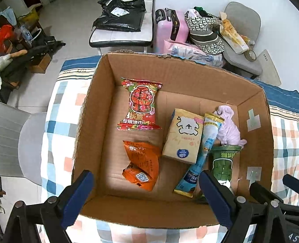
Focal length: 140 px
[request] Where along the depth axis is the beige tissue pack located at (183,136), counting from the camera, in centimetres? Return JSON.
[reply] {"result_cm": 23.4}
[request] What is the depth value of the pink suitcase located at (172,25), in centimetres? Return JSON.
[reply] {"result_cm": 75.2}
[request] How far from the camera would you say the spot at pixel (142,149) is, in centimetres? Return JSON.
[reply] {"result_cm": 21.8}
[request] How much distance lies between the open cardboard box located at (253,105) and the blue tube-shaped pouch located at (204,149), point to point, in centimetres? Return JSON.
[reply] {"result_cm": 17.0}
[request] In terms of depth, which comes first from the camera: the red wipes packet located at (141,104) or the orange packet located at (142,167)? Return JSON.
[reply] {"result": "orange packet"}
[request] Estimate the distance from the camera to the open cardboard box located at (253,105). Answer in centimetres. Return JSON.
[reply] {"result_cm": 24.8}
